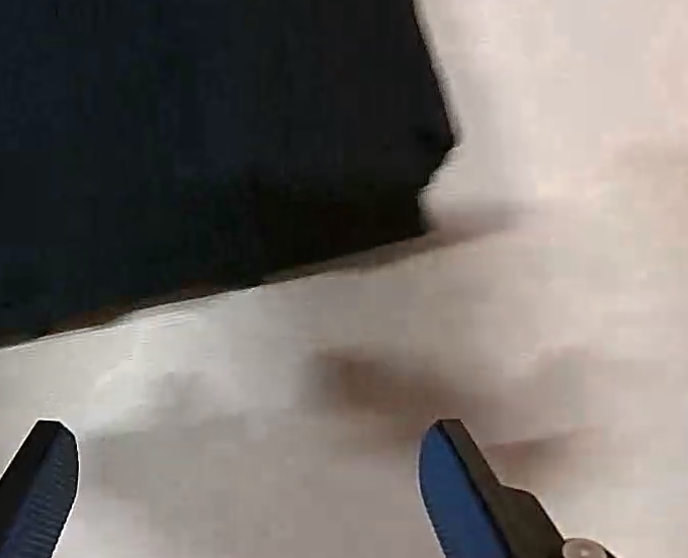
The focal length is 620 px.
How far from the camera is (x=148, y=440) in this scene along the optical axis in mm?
183

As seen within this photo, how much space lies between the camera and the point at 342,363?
0.184 m

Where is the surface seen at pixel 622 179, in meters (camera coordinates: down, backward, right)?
(-0.031, -0.186, 0.091)

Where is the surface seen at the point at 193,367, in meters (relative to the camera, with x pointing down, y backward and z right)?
(0.027, -0.184, -0.045)

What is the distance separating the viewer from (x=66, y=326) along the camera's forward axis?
187 mm

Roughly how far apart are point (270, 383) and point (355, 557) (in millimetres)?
62

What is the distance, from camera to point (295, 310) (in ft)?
0.606

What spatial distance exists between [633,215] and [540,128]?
0.041 metres

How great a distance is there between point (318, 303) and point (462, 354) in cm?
4.6

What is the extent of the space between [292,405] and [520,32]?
5.48 inches

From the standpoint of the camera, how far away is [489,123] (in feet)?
0.616

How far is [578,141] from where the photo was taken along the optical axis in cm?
18.7

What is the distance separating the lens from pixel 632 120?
187 mm

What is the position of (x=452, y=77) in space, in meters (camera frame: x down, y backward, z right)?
(-0.063, -0.189, 0.036)

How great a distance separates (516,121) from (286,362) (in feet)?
0.337

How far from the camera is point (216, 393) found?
0.601 feet

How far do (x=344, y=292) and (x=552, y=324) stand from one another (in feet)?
0.213

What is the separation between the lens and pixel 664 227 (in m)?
0.185

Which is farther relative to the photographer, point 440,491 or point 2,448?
point 2,448

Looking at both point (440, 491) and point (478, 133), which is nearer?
point (440, 491)
